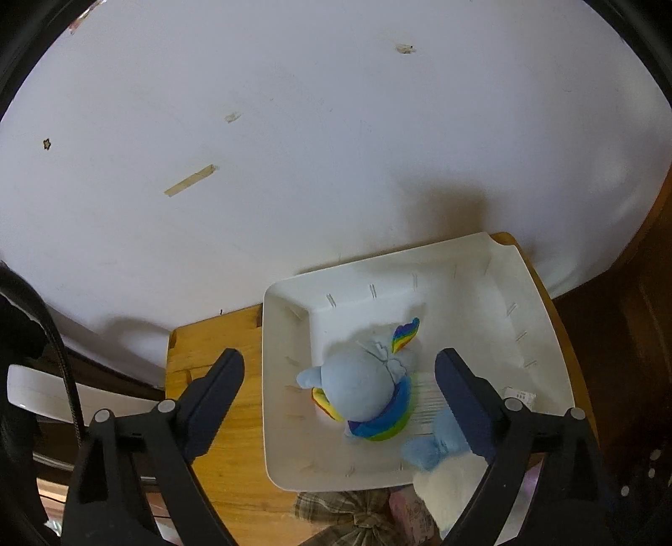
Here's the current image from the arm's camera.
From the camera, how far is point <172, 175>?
20.0 centimeters from the camera.
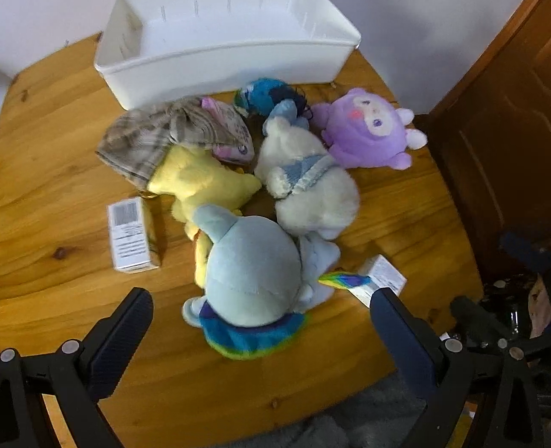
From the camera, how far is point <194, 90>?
27.6 centimeters from the camera.
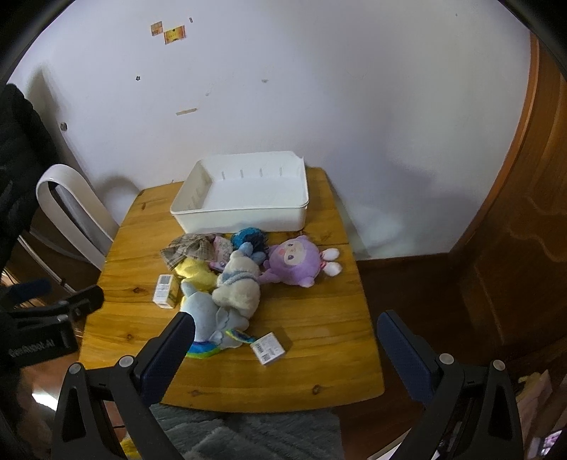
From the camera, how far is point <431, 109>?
44.0 centimeters from the camera.
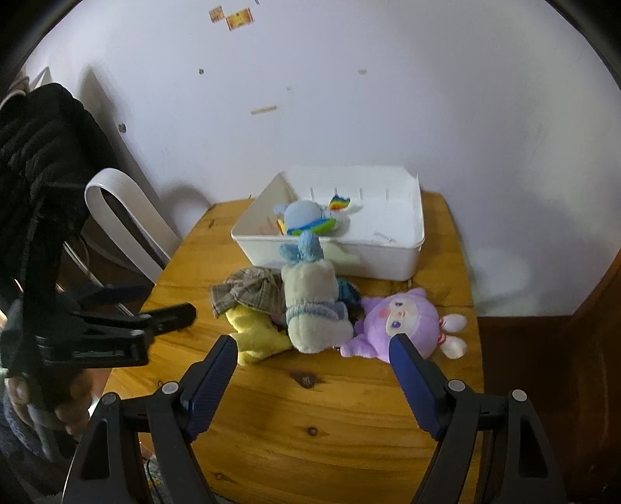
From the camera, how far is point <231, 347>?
10.5 centimeters from the camera.
